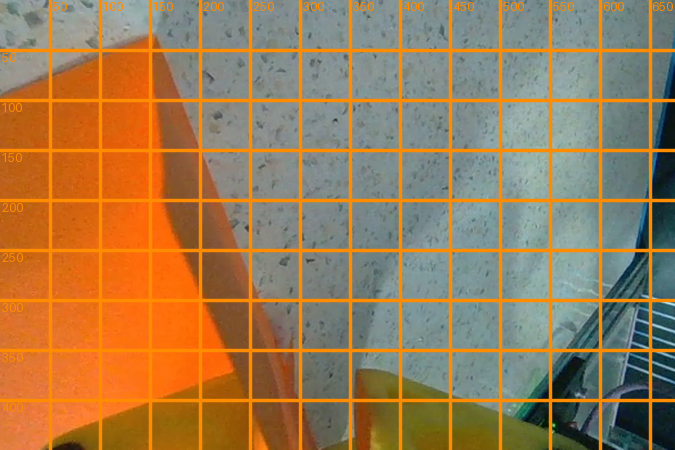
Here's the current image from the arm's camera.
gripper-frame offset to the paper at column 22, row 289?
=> 6.4 centimeters left / 0.8 centimeters up / 2.1 centimeters forward
